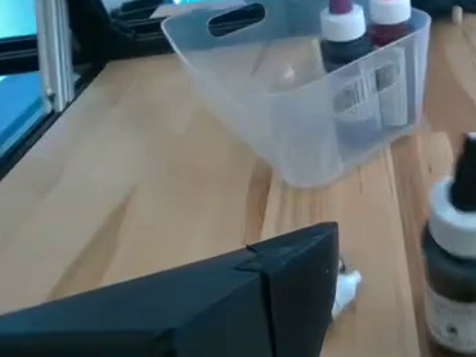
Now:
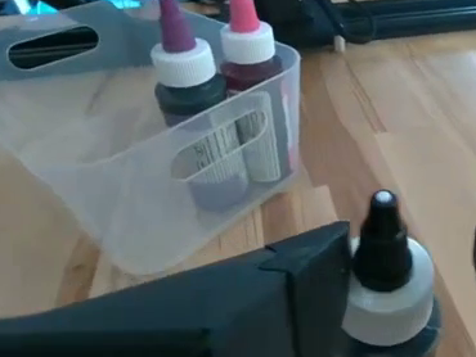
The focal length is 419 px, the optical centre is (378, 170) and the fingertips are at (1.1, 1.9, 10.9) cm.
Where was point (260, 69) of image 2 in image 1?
[398, 29]
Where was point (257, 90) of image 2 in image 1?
[396, 45]
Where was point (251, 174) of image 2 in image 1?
[383, 117]
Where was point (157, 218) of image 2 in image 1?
[317, 144]
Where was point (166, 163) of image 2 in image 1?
[328, 99]
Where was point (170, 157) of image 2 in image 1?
[331, 94]
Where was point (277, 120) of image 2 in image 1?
[408, 73]
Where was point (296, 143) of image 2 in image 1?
[421, 95]
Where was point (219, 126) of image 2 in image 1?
[365, 73]
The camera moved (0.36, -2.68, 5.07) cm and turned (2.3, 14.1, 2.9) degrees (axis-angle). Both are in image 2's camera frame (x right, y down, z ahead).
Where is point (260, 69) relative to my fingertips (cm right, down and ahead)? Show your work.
In image 1: (398, 29)
Lens distortion: small
Corrected for the turn = (398, 29) rotated by (-2.3, -14.1, -2.9) degrees = (287, 47)
Disparity in x = 287 - 260 = 27 px
Pixels from centre = 287 - 378 = -91 px
Depth = (focal length * move right - pixels from centre * move ahead) / disparity = (419 * 0.36 - (-91) * 5.07) / 27 = (150.84 - (-461.37)) / 27 = 612.21 / 27 = 22.7 cm
Right of the camera = (x - centre x) * depth / focal length = (260 - 378) * 22.7 / 419 = -6.4 cm
Down from the camera = (y - centre y) * depth / focal length = (69 - 170) * 22.7 / 419 = -5.5 cm
Offset = (right, down, depth) - fingertips = (-6.4, -5.5, 22.7) - (1.1, 1.9, 10.9) = (-7.5, -7.4, 11.8) cm
Between the fingers? no
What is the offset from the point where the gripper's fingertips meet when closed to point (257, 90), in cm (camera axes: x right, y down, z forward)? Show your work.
In image 1: (396, 45)
Lens distortion: small
Corrected for the turn = (396, 45) rotated by (-2.3, -14.1, -2.9) degrees = (286, 63)
Disparity in x = 286 - 257 = 29 px
Pixels from centre = 286 - 378 = -92 px
Depth = (focal length * move right - pixels from centre * move ahead) / disparity = (419 * 0.36 - (-92) * 5.07) / 29 = (150.84 - (-466.44)) / 29 = 617.28 / 29 = 21.3 cm
Right of the camera = (x - centre x) * depth / focal length = (257 - 378) * 21.3 / 419 = -6.2 cm
Down from the camera = (y - centre y) * depth / focal length = (90 - 170) * 21.3 / 419 = -4.1 cm
Offset = (right, down, depth) - fingertips = (-6.2, -4.1, 21.3) - (1.1, 1.9, 10.9) = (-7.3, -6.0, 10.4) cm
Between the fingers? no
